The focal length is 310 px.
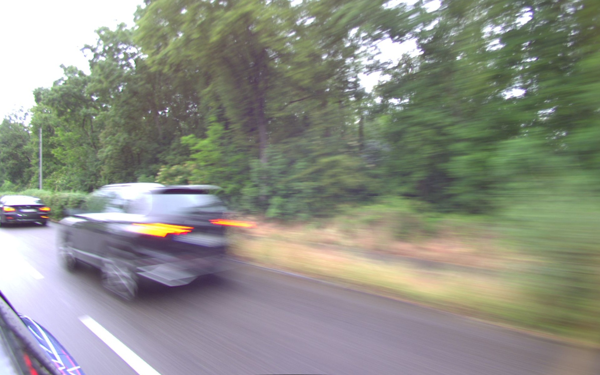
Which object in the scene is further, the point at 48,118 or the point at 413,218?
the point at 48,118

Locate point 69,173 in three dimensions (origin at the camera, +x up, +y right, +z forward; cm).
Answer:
(175, -3222, 4457)

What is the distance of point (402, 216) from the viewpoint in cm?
1024

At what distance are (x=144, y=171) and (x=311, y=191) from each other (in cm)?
2114

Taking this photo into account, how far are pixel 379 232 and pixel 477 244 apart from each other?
118 inches

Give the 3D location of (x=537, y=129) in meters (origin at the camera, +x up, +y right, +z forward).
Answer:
(1.55, 6.82, 8.77)

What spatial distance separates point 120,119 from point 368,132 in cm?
2190

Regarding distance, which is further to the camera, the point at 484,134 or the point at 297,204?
the point at 297,204

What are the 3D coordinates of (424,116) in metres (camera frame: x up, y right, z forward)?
(2.66, 5.06, 12.17)

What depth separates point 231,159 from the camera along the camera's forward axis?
71.4ft

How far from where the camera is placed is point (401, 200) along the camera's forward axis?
11705 millimetres

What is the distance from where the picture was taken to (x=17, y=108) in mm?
60276

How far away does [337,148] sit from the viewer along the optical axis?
14.5 meters

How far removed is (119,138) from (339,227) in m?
24.5

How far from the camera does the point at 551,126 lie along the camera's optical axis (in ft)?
32.8

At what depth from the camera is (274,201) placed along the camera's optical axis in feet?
50.8

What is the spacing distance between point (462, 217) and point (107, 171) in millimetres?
32067

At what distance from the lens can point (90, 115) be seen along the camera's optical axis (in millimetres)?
32314

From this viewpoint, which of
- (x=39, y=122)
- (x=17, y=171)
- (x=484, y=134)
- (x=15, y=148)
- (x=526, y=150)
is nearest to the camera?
(x=526, y=150)

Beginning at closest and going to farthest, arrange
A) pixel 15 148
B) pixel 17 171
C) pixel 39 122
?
pixel 39 122 < pixel 15 148 < pixel 17 171

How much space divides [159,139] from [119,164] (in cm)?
483

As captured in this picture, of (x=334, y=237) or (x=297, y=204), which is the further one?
(x=297, y=204)

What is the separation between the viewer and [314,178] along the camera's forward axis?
53.2ft
